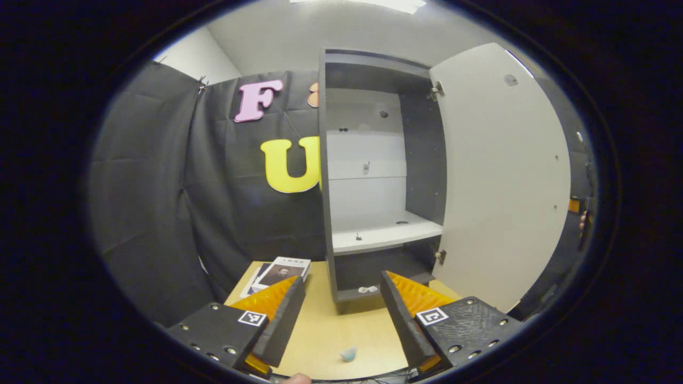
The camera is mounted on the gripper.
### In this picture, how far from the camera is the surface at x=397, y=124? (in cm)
71.1

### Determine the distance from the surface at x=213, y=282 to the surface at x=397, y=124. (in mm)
1552

